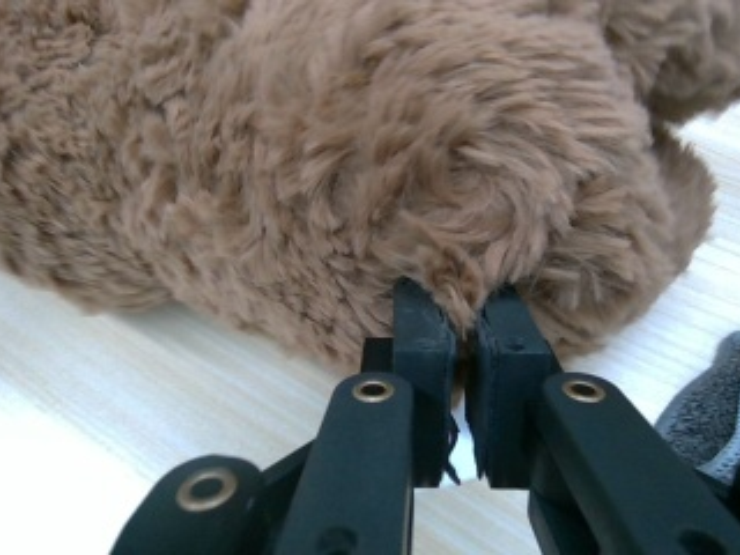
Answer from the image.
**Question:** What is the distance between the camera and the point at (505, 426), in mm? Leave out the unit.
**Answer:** 75

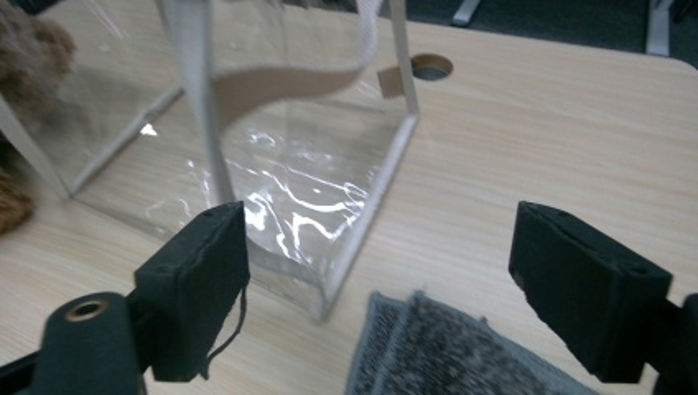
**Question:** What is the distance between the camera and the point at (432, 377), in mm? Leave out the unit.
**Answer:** 186

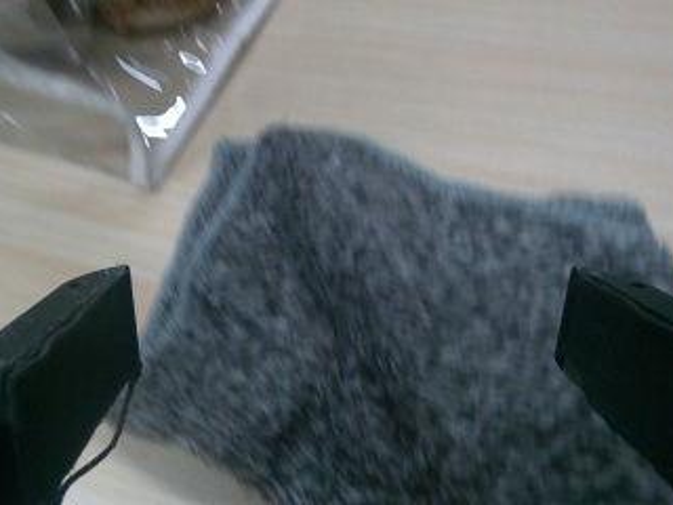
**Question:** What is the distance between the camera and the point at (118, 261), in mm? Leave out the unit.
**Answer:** 184

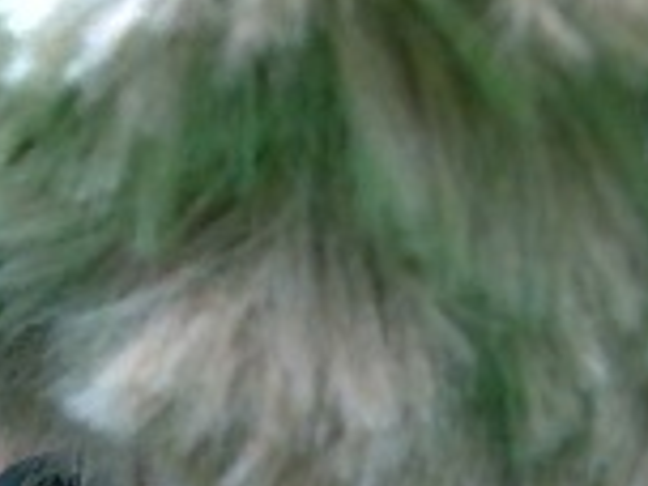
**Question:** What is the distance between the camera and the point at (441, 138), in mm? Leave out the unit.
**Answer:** 50

